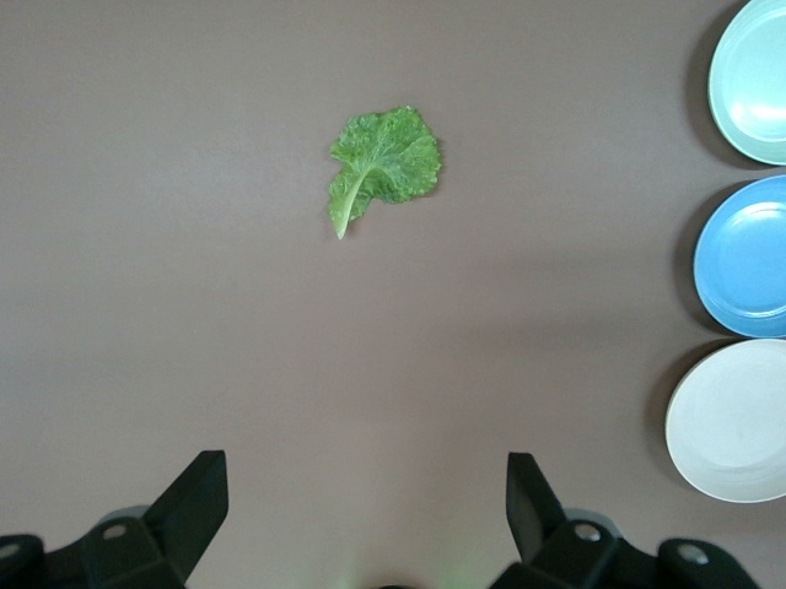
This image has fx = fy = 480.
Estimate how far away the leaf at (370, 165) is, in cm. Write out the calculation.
Real size: about 13.9 cm
Endpoints: (329, 187), (431, 133)
Apparent size = sqrt((431 - 329)^2 + (187 - 133)^2) = 115 px
Depth = focal length * real size / apparent size = 480 * 13.9 / 115 = 58.0 cm
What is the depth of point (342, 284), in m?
0.612
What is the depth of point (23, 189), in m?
0.600
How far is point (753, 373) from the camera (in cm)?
60.9
